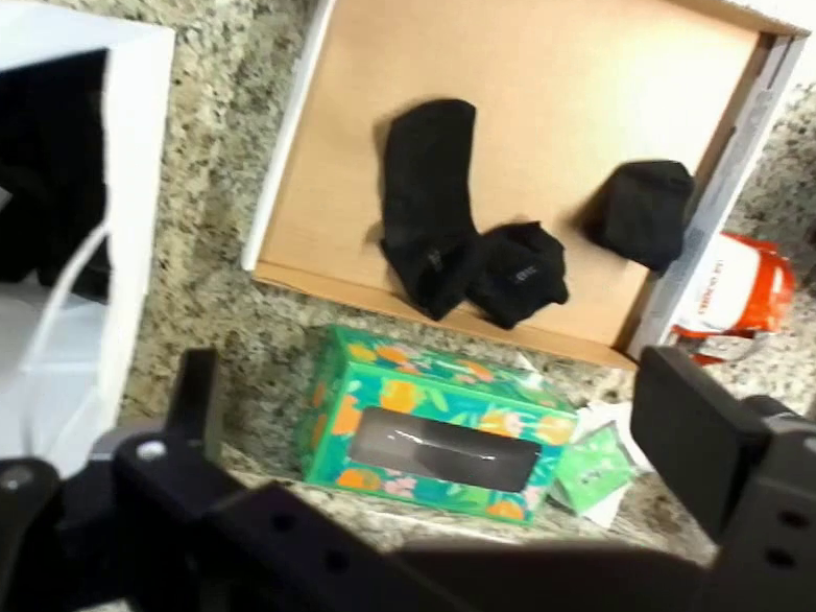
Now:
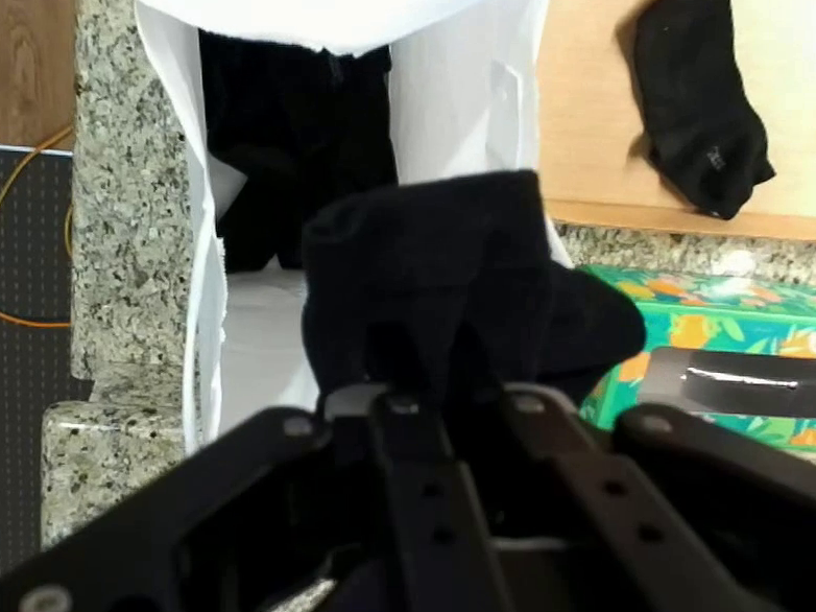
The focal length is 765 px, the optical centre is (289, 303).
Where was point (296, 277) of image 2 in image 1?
[45, 293]
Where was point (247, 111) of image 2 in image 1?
[10, 129]
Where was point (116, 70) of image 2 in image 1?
out of view
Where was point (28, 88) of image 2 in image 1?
out of view
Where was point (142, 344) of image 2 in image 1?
out of view
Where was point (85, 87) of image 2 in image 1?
out of view
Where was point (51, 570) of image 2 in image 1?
on the gripper
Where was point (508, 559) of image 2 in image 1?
on the gripper
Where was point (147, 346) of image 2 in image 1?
out of view
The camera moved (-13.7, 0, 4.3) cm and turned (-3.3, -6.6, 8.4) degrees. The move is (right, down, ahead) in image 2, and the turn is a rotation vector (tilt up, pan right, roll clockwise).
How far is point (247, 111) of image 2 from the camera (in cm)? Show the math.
Same point in image 1: (10, 129)
Lens distortion: small
Corrected for the turn = (10, 129) rotated by (3.3, 6.6, -8.4) degrees = (78, 125)
Shift in x = 78 - 247 = -169 px
Pixels from centre = 78 - 289 = -211 px
Depth = (focal length * move right - pixels from centre * move ahead) / shift = (765 * (-13.7) - (-211) * 4.3) / (-169) = (-10480.5 - (-907.3)) / (-169) = -9573.2 / (-169) = 56.6 cm
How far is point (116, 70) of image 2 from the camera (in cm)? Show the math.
Same point in image 1: out of view, so can't triangulate
Depth by eye ~ 58.1 cm
